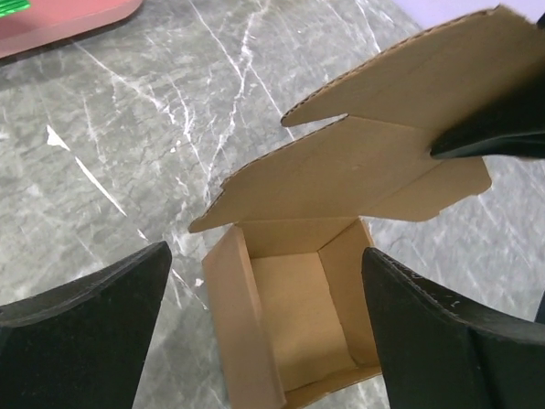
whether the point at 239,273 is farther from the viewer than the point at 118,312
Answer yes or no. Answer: yes
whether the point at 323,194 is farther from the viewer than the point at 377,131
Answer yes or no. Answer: yes
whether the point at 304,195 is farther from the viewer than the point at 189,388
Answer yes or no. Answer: no
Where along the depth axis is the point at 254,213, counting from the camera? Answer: 201 millimeters
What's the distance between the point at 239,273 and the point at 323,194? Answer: 67 millimeters
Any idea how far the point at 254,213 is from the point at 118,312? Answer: 106 millimeters
